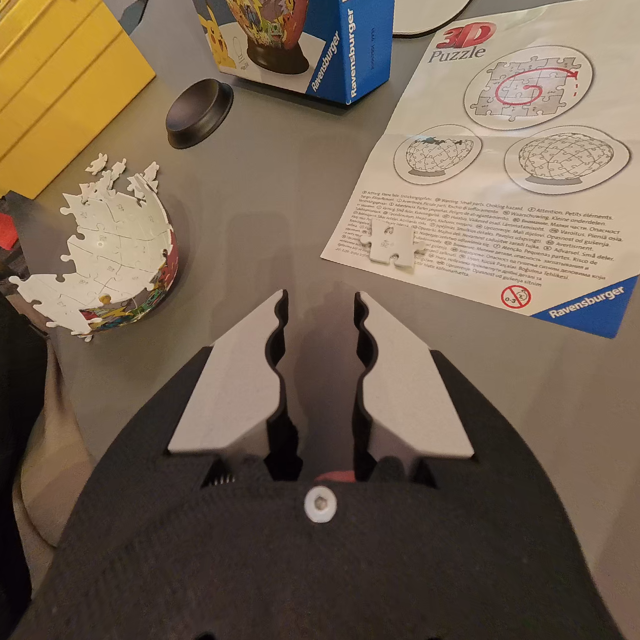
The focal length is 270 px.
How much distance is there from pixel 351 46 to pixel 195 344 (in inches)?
8.92

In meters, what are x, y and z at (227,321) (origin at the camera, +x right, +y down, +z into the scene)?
(-0.067, 0.001, 0.194)

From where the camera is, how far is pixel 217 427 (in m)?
0.068

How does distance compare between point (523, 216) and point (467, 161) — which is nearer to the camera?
point (523, 216)

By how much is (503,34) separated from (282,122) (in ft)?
0.557

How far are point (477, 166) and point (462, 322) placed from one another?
97mm

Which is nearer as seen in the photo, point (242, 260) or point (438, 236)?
point (438, 236)

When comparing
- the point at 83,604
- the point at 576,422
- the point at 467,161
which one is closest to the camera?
the point at 83,604

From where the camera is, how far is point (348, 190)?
7.48 inches

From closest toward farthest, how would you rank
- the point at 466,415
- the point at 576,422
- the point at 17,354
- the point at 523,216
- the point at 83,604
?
the point at 83,604, the point at 466,415, the point at 576,422, the point at 523,216, the point at 17,354

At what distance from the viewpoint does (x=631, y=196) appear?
0.125 metres

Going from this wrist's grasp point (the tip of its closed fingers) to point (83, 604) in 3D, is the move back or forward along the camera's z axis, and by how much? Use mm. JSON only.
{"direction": "back", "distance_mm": 114}

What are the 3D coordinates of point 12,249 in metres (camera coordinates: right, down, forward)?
(-2.407, -0.549, 2.101)

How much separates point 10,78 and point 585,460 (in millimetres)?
608

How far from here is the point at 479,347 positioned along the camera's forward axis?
0.130 metres

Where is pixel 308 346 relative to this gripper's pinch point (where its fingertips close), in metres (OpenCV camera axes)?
(-0.007, 0.031, 0.011)

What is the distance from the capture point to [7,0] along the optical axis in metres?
0.964

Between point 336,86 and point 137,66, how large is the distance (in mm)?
357

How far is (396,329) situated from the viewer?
104mm

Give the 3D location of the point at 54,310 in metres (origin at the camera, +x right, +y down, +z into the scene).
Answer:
(-0.203, -0.008, 0.206)

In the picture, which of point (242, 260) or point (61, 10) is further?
point (61, 10)

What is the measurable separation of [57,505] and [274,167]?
0.993 ft

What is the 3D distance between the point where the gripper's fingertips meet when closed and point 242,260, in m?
0.087

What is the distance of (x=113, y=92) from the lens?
0.369 metres

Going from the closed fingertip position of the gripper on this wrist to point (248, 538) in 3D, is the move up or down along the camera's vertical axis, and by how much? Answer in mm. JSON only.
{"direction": "down", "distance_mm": 51}

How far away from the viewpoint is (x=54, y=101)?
34.5cm

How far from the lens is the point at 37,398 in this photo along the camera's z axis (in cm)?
23.9
